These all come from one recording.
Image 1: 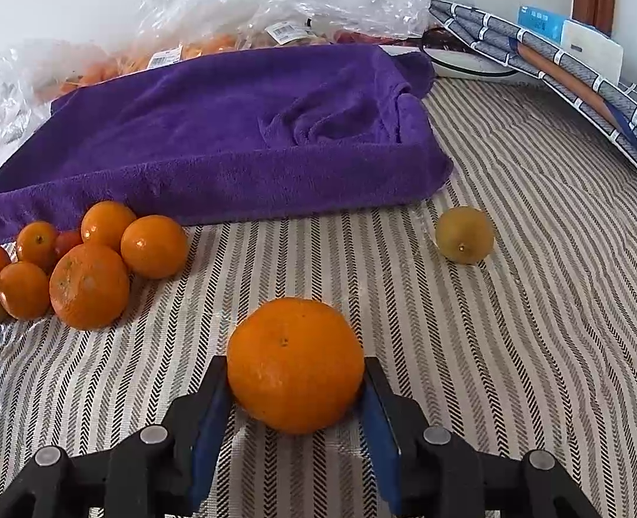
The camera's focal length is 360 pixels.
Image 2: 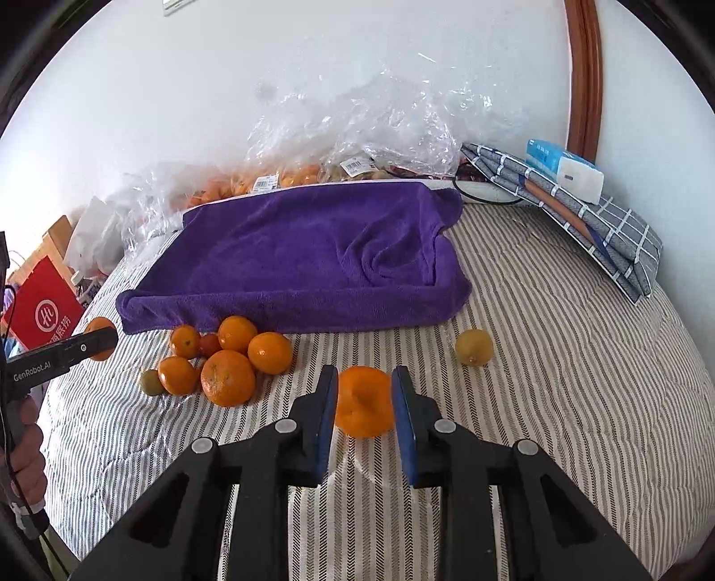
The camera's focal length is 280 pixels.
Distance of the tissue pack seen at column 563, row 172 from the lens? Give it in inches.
10.9in.

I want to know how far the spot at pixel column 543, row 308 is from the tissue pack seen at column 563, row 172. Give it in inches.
9.2in.

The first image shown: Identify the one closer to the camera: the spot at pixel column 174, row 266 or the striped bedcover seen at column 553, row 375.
The striped bedcover seen at column 553, row 375.

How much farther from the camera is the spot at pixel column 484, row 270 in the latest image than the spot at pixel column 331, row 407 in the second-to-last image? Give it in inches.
6.3in.

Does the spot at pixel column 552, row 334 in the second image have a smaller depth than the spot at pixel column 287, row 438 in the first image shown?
No.

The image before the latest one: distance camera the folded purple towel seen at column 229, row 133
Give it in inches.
9.9in.

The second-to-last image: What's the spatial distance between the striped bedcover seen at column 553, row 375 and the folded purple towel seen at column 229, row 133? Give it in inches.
9.8in.

